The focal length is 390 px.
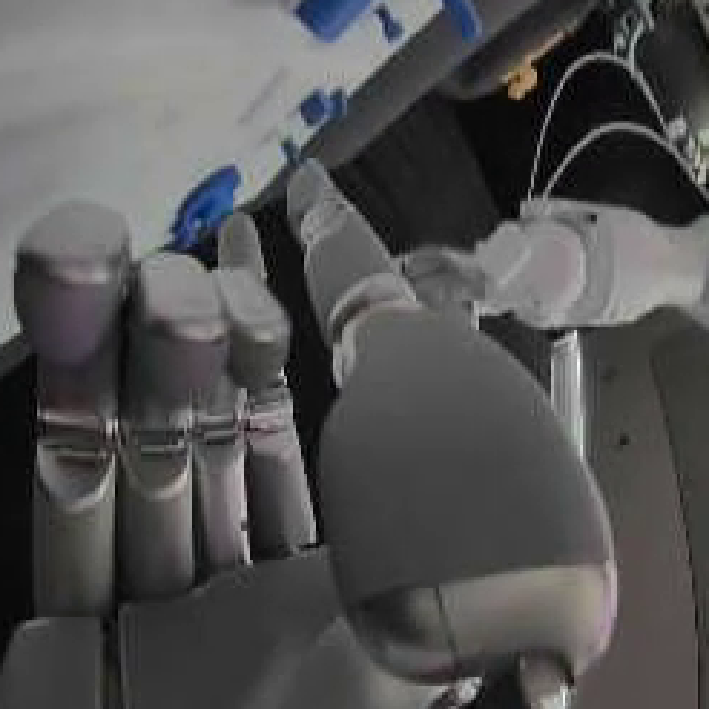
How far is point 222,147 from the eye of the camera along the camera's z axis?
252mm

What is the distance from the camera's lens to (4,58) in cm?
6.8

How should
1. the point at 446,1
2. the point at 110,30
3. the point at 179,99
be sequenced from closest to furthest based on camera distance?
the point at 110,30
the point at 179,99
the point at 446,1

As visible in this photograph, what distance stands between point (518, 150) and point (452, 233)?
4.605 ft

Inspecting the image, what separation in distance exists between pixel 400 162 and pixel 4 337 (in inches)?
74.40

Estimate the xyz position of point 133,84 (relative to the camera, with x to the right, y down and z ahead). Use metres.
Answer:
(-0.089, -0.089, 0.126)

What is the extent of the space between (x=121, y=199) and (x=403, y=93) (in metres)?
0.502

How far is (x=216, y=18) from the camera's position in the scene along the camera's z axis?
0.421ft

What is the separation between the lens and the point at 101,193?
0.178 metres

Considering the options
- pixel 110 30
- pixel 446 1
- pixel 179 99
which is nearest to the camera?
pixel 110 30

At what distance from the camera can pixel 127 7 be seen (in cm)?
9.1

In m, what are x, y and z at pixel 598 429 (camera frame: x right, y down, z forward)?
(1.838, 0.461, 2.604)

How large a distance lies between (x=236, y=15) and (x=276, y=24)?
0.104 ft

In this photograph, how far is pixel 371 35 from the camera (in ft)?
0.807

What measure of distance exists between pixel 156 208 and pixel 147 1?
180 millimetres

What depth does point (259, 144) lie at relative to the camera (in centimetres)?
30.3

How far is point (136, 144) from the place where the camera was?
0.542ft

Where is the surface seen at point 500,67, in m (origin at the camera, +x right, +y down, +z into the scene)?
(0.568, -0.845, 1.244)

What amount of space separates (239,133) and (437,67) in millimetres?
434

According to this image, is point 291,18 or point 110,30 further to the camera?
point 291,18

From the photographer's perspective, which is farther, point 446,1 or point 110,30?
point 446,1

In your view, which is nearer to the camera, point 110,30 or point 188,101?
point 110,30

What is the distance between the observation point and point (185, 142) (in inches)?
8.02
